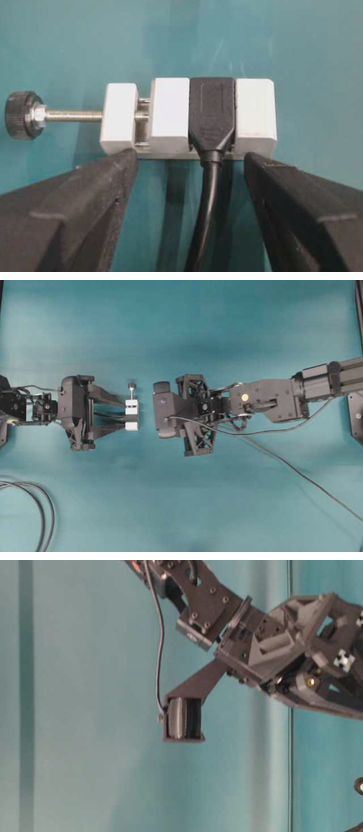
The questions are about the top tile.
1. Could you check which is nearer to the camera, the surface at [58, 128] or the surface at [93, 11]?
the surface at [58, 128]
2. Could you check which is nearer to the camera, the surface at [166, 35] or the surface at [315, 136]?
the surface at [315, 136]
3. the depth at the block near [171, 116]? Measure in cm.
17.5 cm
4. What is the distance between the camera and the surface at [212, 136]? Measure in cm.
17.0 cm
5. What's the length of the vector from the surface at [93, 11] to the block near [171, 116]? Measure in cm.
9.3 cm
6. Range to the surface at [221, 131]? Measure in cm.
17.1 cm
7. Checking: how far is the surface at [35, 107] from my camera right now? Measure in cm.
19.4 cm
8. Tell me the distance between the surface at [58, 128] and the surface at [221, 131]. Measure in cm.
8.0 cm
